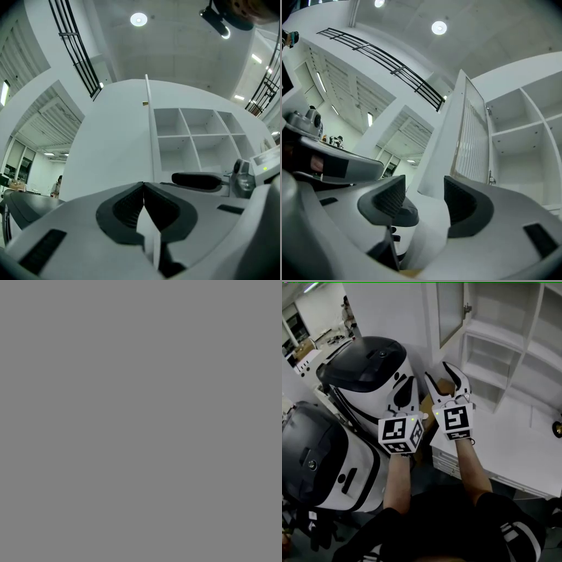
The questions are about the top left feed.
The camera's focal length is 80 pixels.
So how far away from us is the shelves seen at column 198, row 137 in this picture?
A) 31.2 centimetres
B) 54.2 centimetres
B
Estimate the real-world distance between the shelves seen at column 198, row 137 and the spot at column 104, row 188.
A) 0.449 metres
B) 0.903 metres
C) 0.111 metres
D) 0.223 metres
B
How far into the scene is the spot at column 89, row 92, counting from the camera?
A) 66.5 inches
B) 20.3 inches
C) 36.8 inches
A
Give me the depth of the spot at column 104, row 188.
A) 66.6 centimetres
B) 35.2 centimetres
A
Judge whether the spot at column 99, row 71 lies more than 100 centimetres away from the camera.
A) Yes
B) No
A
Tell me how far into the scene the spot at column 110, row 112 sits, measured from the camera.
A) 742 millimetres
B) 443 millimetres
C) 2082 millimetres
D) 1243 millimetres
D
